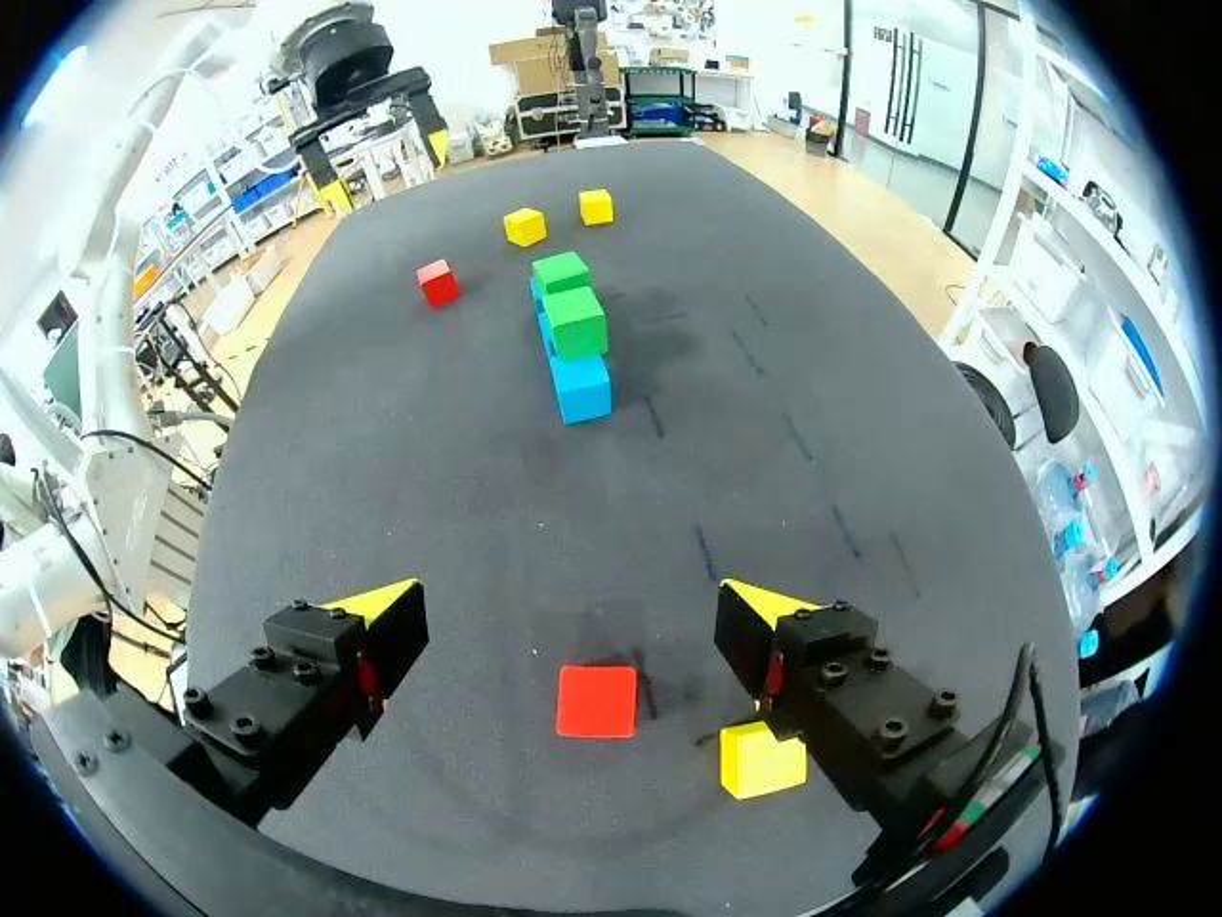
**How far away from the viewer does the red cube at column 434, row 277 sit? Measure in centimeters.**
31.1 centimeters

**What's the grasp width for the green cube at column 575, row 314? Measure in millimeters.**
30 millimeters

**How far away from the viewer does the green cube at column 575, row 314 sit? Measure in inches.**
8.4 inches

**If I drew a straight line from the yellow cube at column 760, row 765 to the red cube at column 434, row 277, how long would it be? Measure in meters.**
0.404 meters

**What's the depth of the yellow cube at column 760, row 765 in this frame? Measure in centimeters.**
12.9 centimeters

